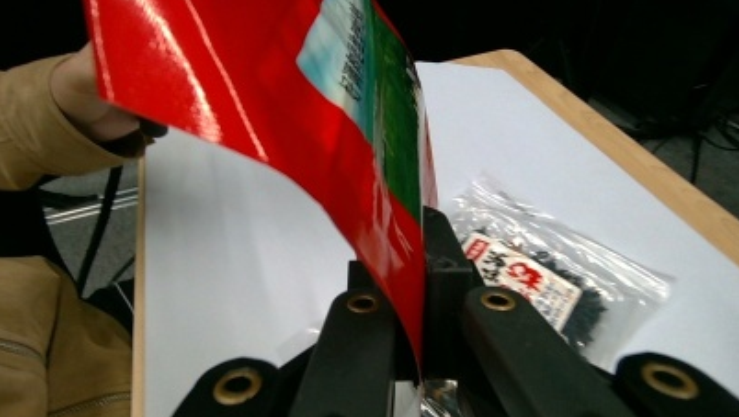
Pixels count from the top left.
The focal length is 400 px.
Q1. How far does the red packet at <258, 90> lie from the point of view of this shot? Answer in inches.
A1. In camera coordinates, the red packet at <258, 90> has a depth of 1.9 in.

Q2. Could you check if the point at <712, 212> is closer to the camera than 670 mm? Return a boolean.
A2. True

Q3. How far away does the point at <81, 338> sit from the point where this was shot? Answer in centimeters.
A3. The point at <81, 338> has a depth from the camera of 32.3 cm.

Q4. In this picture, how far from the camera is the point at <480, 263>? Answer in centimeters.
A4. The distance from the camera to the point at <480, 263> is 34.1 cm.

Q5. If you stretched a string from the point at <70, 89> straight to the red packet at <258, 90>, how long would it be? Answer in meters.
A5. The segment joining the point at <70, 89> and the red packet at <258, 90> has a length of 0.334 m.

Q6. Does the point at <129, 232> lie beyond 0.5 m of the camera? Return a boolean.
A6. True

